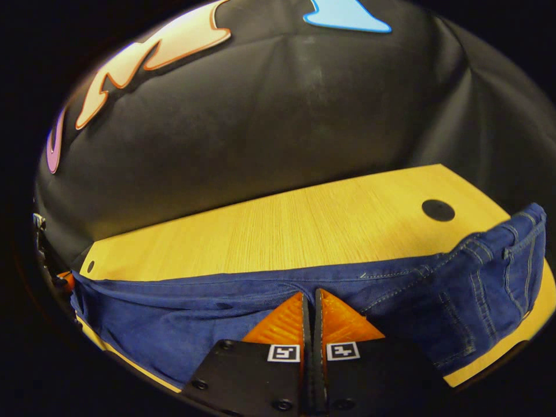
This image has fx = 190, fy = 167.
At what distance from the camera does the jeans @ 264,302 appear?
The jeans @ 264,302 sit 15.1 centimetres from the camera.

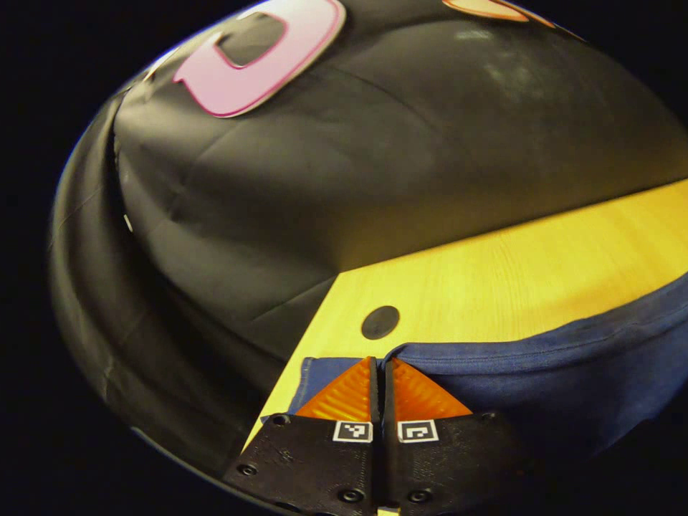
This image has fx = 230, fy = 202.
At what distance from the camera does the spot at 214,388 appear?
The spot at 214,388 sits 44.9 centimetres from the camera.

